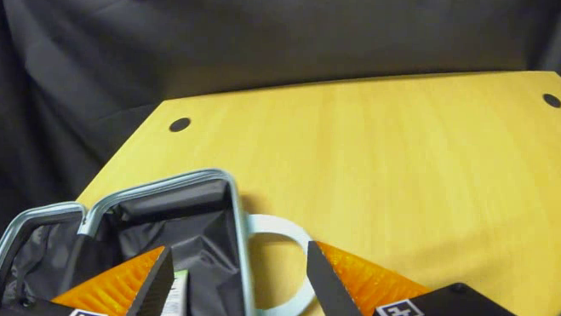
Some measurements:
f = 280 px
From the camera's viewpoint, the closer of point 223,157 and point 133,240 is point 133,240.
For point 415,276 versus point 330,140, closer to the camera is point 415,276.
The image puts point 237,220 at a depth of 27.8 centimetres.
